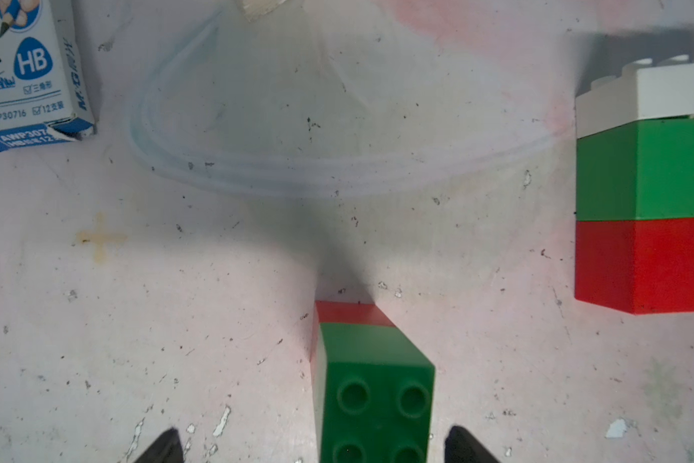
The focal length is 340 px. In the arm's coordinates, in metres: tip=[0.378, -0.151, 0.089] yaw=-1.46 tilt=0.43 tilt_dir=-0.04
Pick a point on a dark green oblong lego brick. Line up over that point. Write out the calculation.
Dark green oblong lego brick: at (646, 161)
Going straight down, the gripper lands at: (313, 431)
Gap right in the picture ~ 0.145 m
Gap up in the picture ~ 0.079 m
Picture right, in the arm's axes = (cos(yaw), sin(yaw)) = (cos(-1.46), sin(-1.46)) = (0.111, -0.994)
Picture up, in the arm's axes = (-sin(yaw), cos(yaw)) = (0.994, 0.111)
Move = gap right * picture right + gap up * picture up = 0.145 * (0.111, -0.994) + 0.079 * (0.994, 0.111) = (0.095, -0.135) m
Goal = tip + move = (0.378, -0.151) + (0.095, -0.135) = (0.473, -0.286) m
Distance to move = sqrt(0.095**2 + (-0.135)**2) = 0.165 m
Lined up before moving (within 0.02 m)? 0.165 >= 0.02, so no
